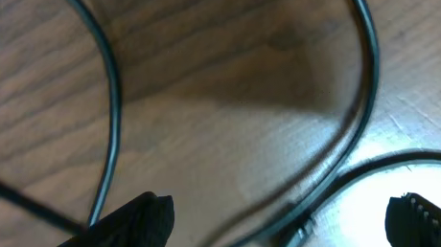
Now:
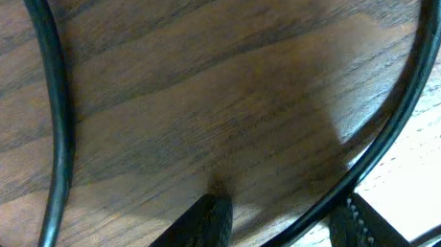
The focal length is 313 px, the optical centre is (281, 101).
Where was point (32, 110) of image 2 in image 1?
[71, 113]
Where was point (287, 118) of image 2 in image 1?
[226, 111]
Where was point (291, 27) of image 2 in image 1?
[223, 55]
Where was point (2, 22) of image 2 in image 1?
[56, 60]
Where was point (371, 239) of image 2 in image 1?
on the gripper
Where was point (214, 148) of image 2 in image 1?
[182, 133]
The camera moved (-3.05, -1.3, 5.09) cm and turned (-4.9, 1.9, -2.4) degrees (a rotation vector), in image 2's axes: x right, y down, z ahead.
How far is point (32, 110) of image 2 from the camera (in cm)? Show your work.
Same point in image 1: (71, 113)
Lens distortion: small
Corrected for the turn = (71, 113) rotated by (4.9, -1.9, 2.4) degrees = (55, 77)
Shift in y = 77 - 110 = -33 px
Pixels from centre = 77 - 101 = -24 px
Depth = (focal length * move down - pixels from centre * move ahead) / shift = (313 * (-1.3) - (-24) * 5.09) / (-33) = (-406.9 - (-122.16)) / (-33) = -284.74 / (-33) = 8.6 cm
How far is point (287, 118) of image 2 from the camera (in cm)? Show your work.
Same point in image 1: (226, 111)
Lens distortion: small
Corrected for the turn = (226, 111) rotated by (4.9, -1.9, 2.4) degrees = (215, 82)
Shift in x = 215 - 287 = -72 px
Pixels from centre = 215 - 281 = -66 px
Depth = (focal length * move right - pixels from centre * move ahead) / shift = (313 * (-3.05) - (-66) * 5.09) / (-72) = (-954.65 - (-335.94)) / (-72) = -618.71 / (-72) = 8.6 cm
